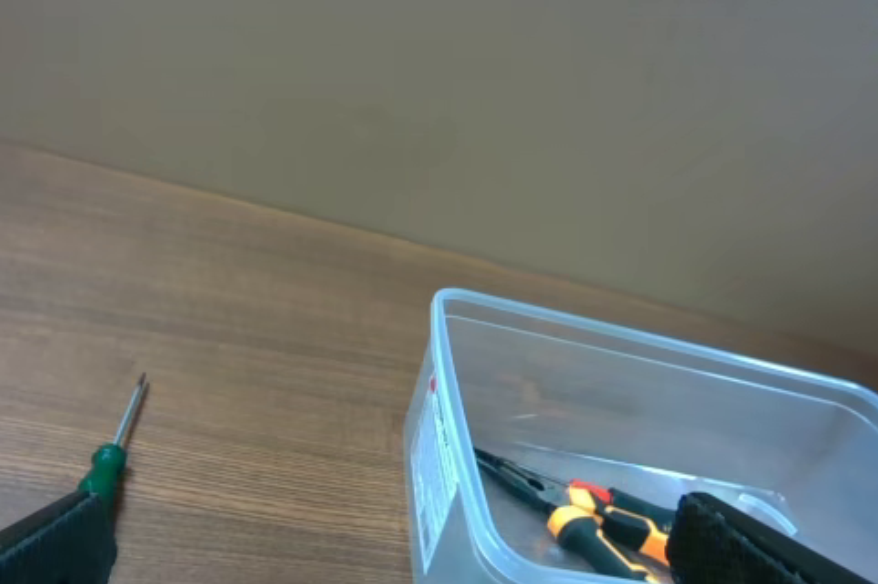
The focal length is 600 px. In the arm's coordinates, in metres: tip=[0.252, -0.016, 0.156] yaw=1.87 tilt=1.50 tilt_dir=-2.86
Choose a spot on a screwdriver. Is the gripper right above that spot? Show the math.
Screwdriver: pixel (108, 462)
Where the gripper would land: below the image
Gap right in the image ~ -0.093 m
Gap up in the image ~ 0.135 m
Image right, in the arm's axes = (cos(yaw), sin(yaw)) = (cos(1.87), sin(1.87)) = (-0.295, 0.956)
Image up, in the arm's axes = (-sin(yaw), cos(yaw)) = (-0.956, -0.295)
Move = gap right * image right + gap up * image up = -0.093 * (-0.295, 0.956) + 0.135 * (-0.956, -0.295) = (-0.102, -0.129) m
New position = tip + move = (0.252, -0.016) + (-0.102, -0.129) = (0.150, -0.145) m
Length of the move = sqrt((-0.102)**2 + (-0.129)**2) = 0.164 m
Lined up (within 0.02 m)? 0.164 >= 0.02, so no
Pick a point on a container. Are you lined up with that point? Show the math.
Container: pixel (656, 417)
Where the gripper would land: below the image
Gap right in the image ~ 0.214 m
Gap up in the image ~ 0.235 m
Image right, in the arm's axes = (cos(yaw), sin(yaw)) = (cos(1.87), sin(1.87)) = (-0.295, 0.956)
Image up, in the arm's axes = (-sin(yaw), cos(yaw)) = (-0.956, -0.295)
Move = gap right * image right + gap up * image up = 0.214 * (-0.295, 0.956) + 0.235 * (-0.956, -0.295) = (-0.288, 0.135) m
New position = tip + move = (0.252, -0.016) + (-0.288, 0.135) = (-0.036, 0.119) m
Length of the move = sqrt((-0.288)**2 + 0.135**2) = 0.318 m
Lined up (within 0.02 m)? 0.318 >= 0.02, so no
